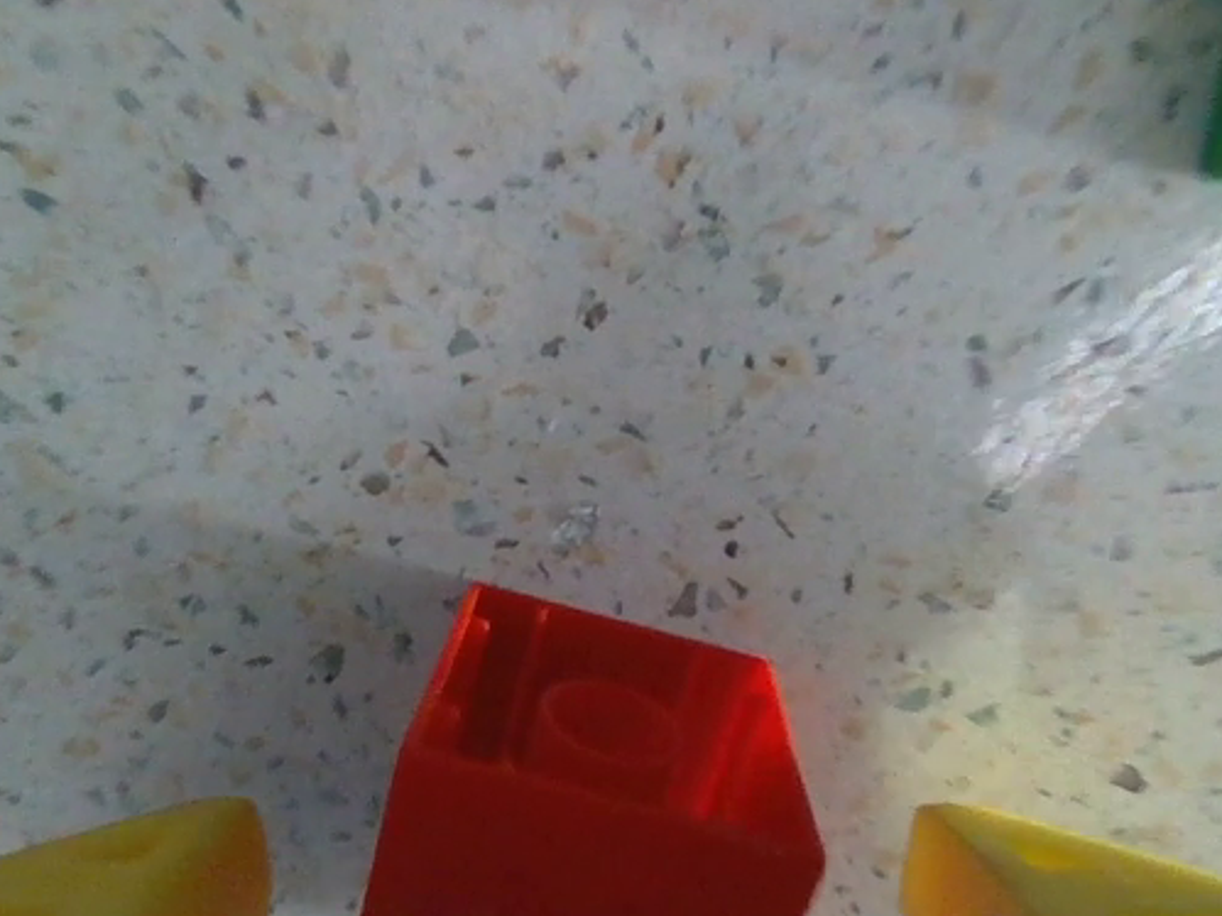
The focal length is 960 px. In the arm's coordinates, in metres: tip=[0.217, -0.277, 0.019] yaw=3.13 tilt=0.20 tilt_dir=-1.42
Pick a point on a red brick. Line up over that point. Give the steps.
Red brick: pixel (571, 870)
Where the gripper would land: (583, 851)
Error right in the image ~ 0.000 m
Error up in the image ~ 0.014 m
Image right, in the arm's axes = (cos(yaw), sin(yaw)) = (cos(3.13), sin(3.13)) = (-1.000, 0.012)
Image up, in the arm's axes = (-sin(yaw), cos(yaw)) = (-0.012, -1.000)
Move = error right * image right + error up * image up = 0.000 * (-1.000, 0.012) + 0.014 * (-0.012, -1.000) = (0.000, -0.014) m
Goal = tip + move = (0.217, -0.277) + (0.000, -0.014) = (0.217, -0.291) m
Distance to move = sqrt(0.000**2 + (-0.014)**2) = 0.014 m
Lined up already (within 0.02 m)? 0.014 < 0.02, so yes
